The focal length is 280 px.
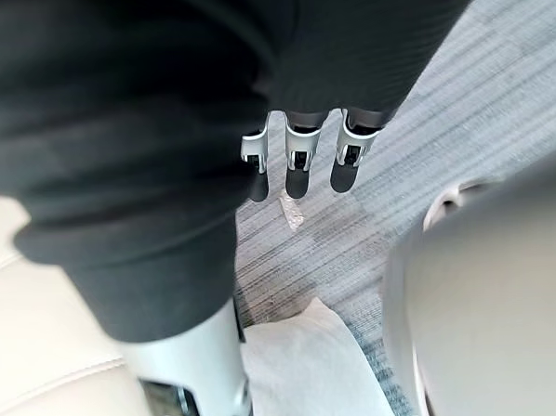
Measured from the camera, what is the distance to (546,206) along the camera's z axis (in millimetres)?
63

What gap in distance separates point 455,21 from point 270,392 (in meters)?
0.367

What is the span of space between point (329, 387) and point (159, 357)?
1.298 ft

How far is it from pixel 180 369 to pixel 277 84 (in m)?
0.070

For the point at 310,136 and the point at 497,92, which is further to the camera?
the point at 497,92

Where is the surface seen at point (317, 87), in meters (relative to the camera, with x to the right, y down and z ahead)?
(0.010, -0.031, 0.074)

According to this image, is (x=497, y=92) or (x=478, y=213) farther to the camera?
(x=497, y=92)

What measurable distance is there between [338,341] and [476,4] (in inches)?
32.22

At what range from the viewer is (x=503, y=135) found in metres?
0.556

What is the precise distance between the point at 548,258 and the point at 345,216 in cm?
57.2

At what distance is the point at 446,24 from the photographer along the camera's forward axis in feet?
0.214

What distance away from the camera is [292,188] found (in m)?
0.198

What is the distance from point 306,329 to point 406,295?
384 millimetres

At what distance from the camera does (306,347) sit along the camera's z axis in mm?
406

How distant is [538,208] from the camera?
0.211 feet

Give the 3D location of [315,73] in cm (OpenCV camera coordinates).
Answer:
(0.9, -3.2, 6.8)

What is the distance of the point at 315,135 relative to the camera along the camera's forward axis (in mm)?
154

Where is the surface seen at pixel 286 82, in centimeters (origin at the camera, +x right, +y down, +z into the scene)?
(0.2, -3.0, 6.9)

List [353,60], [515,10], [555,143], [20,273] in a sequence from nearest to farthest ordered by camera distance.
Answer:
[353,60] → [20,273] → [555,143] → [515,10]

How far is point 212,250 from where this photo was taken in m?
0.059

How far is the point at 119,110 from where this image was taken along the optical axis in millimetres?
41

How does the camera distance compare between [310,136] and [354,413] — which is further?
[354,413]

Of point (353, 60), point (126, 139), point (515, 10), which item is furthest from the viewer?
point (515, 10)
